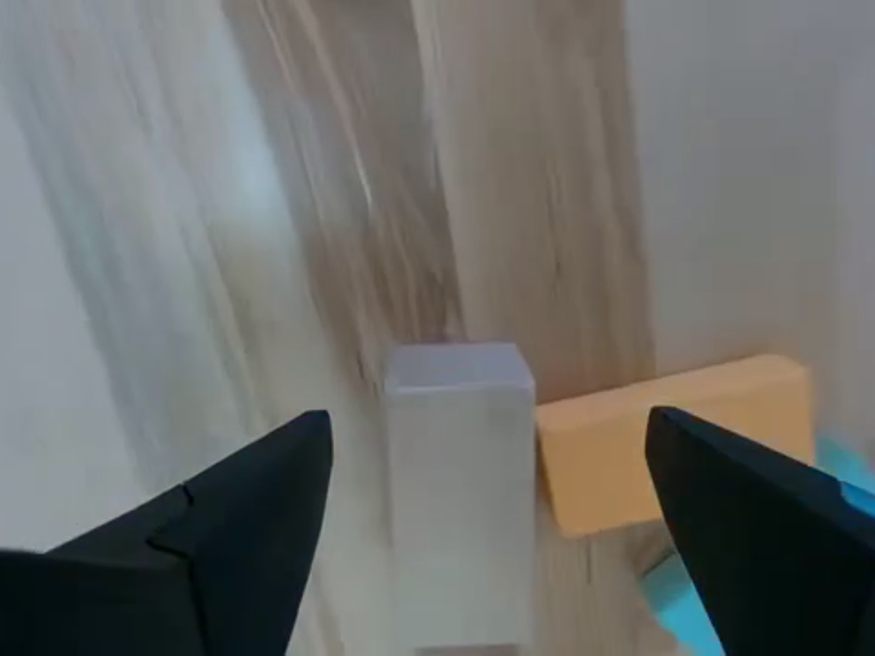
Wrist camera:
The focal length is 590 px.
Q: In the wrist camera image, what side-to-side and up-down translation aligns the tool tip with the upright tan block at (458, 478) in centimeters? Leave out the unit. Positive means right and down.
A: -0.5, 1.5
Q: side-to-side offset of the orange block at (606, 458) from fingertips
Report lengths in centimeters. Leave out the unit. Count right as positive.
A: 2.9
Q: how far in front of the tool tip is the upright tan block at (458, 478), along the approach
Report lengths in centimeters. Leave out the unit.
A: 0.9
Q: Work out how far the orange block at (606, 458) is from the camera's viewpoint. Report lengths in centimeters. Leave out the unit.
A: 13.6
